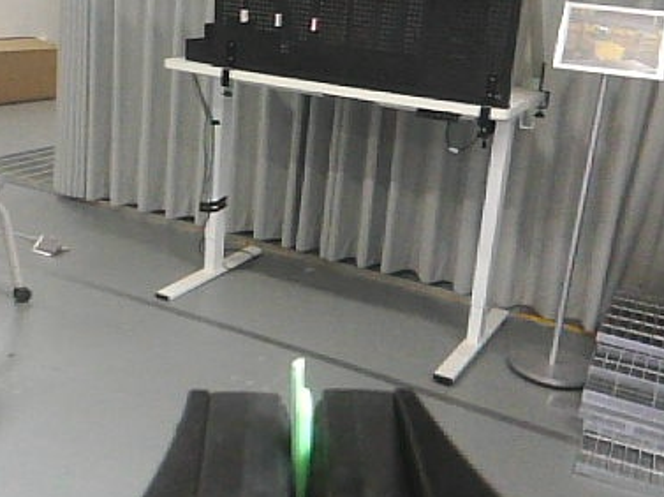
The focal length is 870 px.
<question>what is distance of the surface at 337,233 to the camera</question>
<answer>Roughly 333.2 cm.</answer>
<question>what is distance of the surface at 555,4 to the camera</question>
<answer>Roughly 281.9 cm.</answer>
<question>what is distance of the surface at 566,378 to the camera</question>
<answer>Roughly 261.2 cm.</answer>
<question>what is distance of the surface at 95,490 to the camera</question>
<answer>Roughly 187.7 cm.</answer>
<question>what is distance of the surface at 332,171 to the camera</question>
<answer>Roughly 327.7 cm.</answer>
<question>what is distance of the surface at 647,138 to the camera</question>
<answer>Roughly 282.9 cm.</answer>
